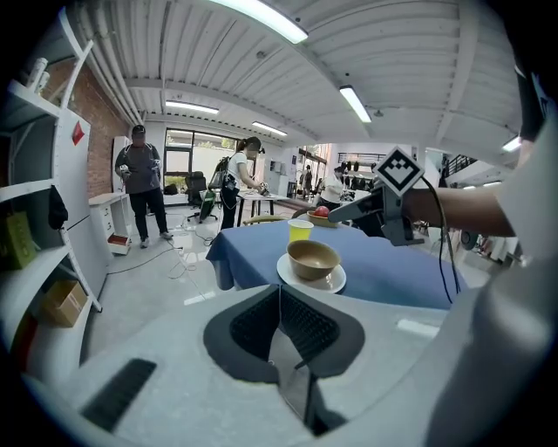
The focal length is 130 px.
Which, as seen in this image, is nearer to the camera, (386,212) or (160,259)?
(386,212)

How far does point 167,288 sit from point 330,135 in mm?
5549

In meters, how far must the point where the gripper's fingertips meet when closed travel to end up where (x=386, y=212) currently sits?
0.191

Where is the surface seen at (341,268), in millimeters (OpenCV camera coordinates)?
(143, 111, 279)

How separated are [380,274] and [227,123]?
5.361 m

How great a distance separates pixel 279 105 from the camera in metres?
2.621

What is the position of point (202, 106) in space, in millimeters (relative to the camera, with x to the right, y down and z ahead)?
(-1660, -2463, 2071)

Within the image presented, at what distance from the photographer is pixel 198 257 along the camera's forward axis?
1.502 metres

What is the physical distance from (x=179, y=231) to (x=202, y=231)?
1.434 ft

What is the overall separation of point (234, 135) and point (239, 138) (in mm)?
198

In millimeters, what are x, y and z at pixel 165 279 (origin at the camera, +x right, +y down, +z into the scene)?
(-1159, 600, 1021)

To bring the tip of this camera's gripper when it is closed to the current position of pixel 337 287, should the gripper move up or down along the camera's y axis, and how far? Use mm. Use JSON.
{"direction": "down", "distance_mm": 74}

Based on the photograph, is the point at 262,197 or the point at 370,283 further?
the point at 262,197

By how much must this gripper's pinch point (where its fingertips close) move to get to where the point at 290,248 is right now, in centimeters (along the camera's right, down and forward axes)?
(1.7, 0.7, 17.4)

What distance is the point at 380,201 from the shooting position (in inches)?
7.80

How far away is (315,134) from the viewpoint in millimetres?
4204

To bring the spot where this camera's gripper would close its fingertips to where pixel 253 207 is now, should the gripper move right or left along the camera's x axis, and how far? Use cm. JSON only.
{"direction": "left", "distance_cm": 35.9}

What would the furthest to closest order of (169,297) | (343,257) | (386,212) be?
(169,297) → (343,257) → (386,212)

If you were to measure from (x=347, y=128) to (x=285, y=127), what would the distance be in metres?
1.895

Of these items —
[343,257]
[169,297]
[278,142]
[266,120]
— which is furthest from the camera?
[278,142]

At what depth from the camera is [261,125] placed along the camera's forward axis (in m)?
3.166

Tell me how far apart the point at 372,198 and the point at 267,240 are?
314mm

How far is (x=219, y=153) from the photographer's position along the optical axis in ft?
13.920

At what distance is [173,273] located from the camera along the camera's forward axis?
44.69 inches

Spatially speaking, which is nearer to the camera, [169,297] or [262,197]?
[169,297]

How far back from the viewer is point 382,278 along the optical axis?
26.4cm

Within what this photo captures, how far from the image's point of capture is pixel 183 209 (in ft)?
11.034
